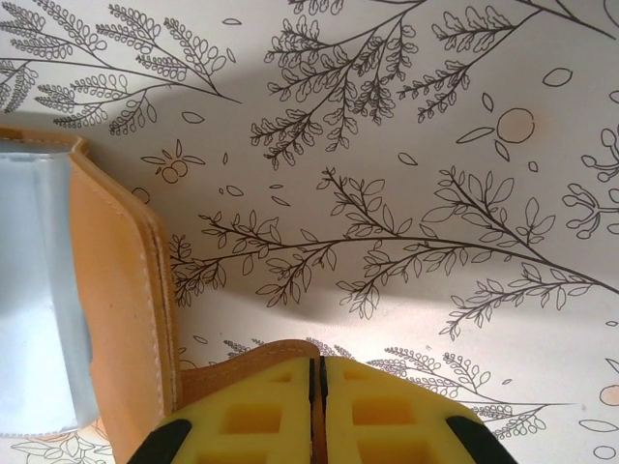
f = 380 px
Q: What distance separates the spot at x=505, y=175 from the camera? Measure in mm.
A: 99 mm
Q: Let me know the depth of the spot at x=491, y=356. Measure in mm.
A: 117 mm
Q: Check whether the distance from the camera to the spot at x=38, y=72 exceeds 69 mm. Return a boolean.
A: true
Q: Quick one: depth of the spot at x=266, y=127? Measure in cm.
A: 10.5 cm
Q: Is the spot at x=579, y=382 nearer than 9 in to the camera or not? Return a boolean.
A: true
